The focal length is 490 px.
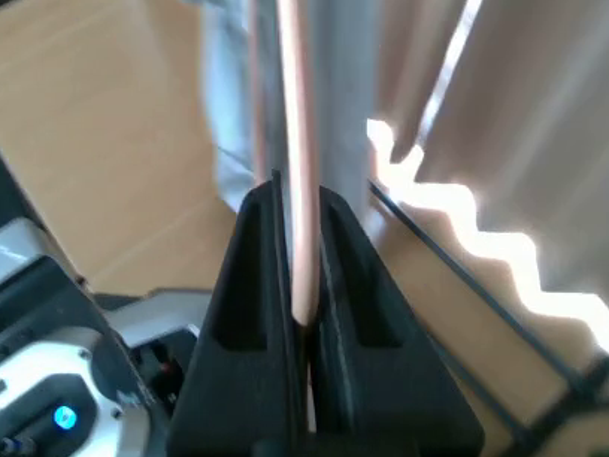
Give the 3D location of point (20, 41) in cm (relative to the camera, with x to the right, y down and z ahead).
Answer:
(-89.7, -59.3, 143.1)

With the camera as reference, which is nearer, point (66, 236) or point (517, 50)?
point (517, 50)

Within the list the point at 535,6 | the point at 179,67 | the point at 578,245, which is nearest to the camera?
the point at 535,6

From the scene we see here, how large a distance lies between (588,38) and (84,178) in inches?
43.62

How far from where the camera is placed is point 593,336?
1.023 metres

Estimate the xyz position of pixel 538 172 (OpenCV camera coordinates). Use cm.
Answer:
(42.6, -10.3, 93.0)

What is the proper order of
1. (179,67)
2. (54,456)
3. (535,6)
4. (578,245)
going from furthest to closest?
1. (179,67)
2. (578,245)
3. (535,6)
4. (54,456)

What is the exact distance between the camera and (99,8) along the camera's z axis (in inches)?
57.38

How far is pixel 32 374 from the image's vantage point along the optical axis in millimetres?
398

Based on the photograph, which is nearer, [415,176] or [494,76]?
[494,76]

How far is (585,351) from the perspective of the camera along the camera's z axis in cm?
101.1

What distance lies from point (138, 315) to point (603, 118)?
790mm

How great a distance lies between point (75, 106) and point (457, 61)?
1.019m

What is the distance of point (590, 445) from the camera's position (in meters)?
0.953

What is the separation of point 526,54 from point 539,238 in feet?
1.416

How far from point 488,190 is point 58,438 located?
3.085ft

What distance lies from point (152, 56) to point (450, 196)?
91.0 centimetres

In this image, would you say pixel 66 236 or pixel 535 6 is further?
pixel 66 236

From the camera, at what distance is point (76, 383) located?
401 millimetres

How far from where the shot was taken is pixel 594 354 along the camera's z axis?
1009 mm

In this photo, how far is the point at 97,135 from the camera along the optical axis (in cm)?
127.1

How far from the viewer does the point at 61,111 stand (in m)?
1.313

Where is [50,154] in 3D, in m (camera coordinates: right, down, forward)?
(-0.695, -0.202, 1.256)
